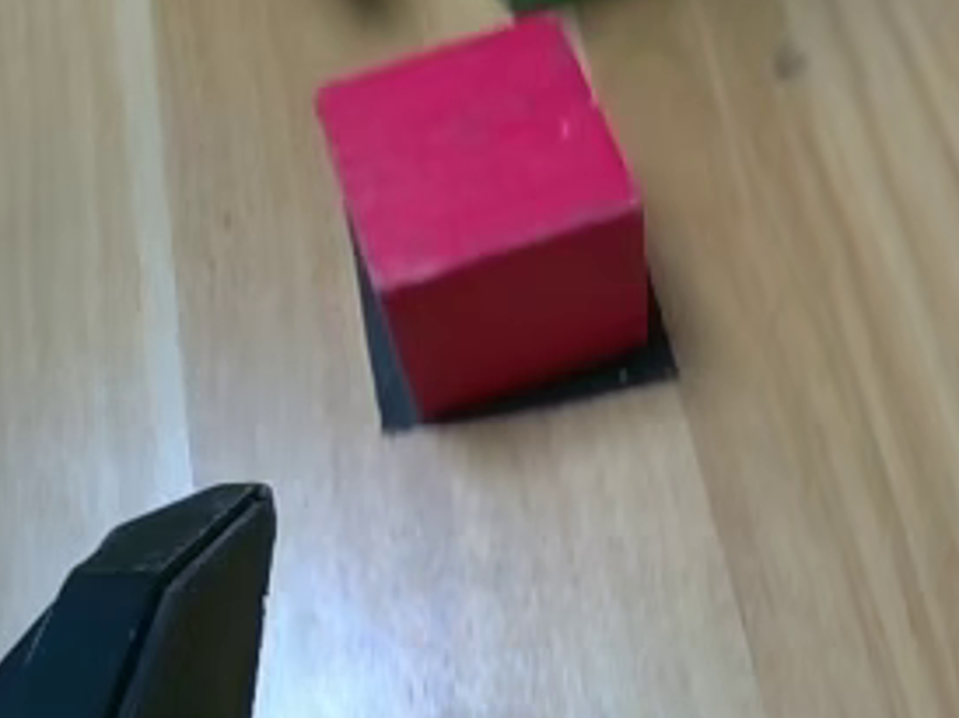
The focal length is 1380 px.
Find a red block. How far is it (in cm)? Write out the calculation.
Pixel: (477, 162)
Endpoints: (441, 51), (550, 376)
Size in the image = √((550 − 441)² + (376 − 51)²) = 343 px
Real size ≈ 5.3 cm
Distance from the camera = focal length × real size / size in the image = 1380 × 5.3 / 343 = 21.3 cm
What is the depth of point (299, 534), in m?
0.217
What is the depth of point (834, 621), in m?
0.204
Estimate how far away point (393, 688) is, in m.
0.205
